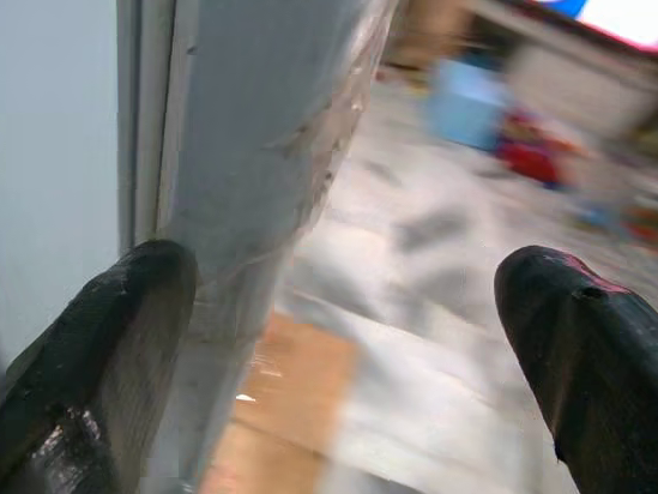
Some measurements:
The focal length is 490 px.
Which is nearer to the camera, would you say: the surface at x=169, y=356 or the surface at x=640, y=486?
the surface at x=640, y=486

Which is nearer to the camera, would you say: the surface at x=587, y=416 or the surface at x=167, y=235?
the surface at x=587, y=416

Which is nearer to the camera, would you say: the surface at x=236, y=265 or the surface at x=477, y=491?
the surface at x=236, y=265

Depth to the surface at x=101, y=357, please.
roughly 6.1 centimetres

